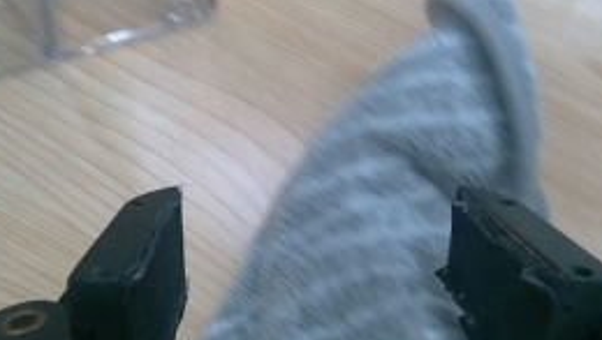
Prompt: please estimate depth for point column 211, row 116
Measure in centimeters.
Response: 22.1

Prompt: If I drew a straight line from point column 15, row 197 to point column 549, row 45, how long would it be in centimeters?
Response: 24.4

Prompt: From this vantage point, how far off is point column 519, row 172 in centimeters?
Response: 18.1

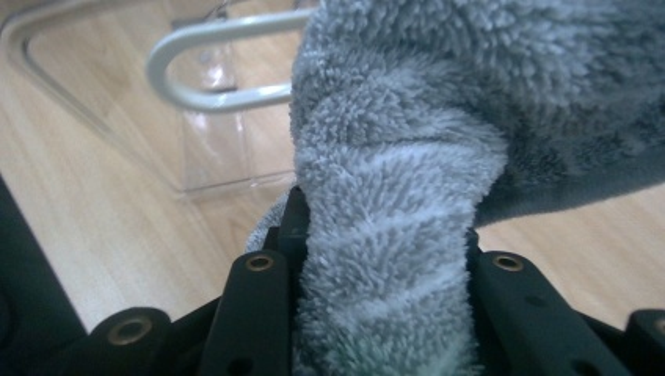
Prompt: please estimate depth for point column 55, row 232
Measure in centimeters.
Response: 21.3

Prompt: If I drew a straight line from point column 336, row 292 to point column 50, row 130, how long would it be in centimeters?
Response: 26.8

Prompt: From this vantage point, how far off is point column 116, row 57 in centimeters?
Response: 26.3

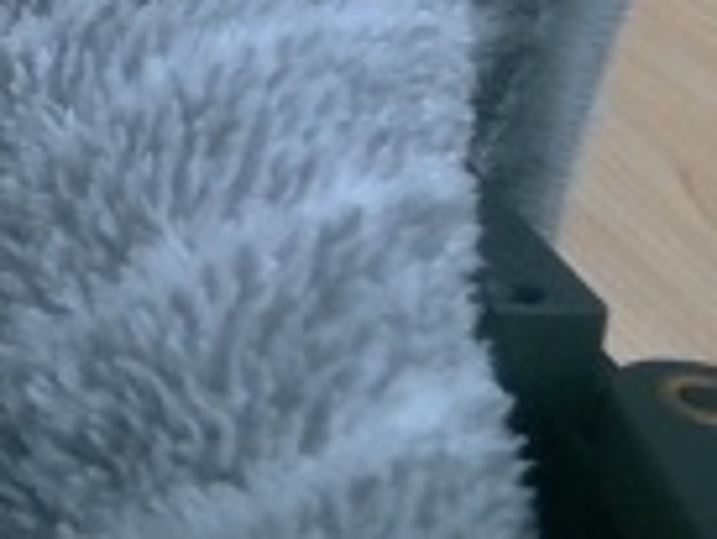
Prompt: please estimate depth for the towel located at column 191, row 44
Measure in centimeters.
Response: 7.6

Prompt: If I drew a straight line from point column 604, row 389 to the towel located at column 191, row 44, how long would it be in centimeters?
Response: 3.5

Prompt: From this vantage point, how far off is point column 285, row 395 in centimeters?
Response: 7.2

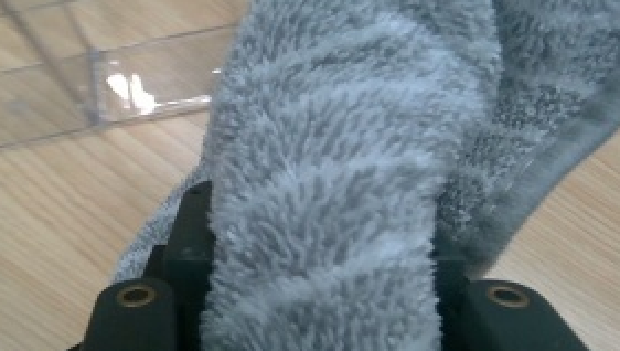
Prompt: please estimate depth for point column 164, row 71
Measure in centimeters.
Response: 22.7

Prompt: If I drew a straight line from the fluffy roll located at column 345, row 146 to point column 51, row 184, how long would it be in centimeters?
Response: 17.5

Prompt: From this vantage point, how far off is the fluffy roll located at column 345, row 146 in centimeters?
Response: 7.6

